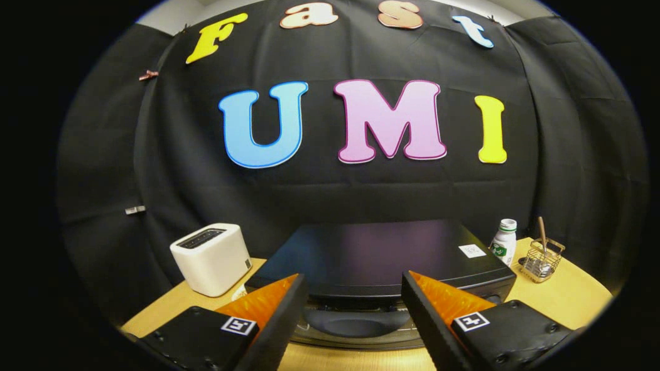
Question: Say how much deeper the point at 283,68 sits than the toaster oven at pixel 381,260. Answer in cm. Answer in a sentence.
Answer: The offset in depth of the point at 283,68 relative to the toaster oven at pixel 381,260 is 36 cm.

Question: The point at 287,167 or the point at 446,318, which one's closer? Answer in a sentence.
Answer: Of the point at 446,318 and the point at 287,167, the one in front from the camera's view is the point at 446,318.

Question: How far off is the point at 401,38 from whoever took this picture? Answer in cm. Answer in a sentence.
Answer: The distance from the camera to the point at 401,38 is 56 cm.

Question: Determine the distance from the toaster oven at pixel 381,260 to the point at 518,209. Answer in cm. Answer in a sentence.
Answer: Measured point to point, the toaster oven at pixel 381,260 and the point at 518,209 are 83 cm apart.

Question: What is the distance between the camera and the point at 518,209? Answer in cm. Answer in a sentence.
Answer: The distance between the lens and the point at 518,209 is 61 cm.

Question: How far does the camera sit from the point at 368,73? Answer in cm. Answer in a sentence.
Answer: The estimated depth of the point at 368,73 from the camera is 59 cm.

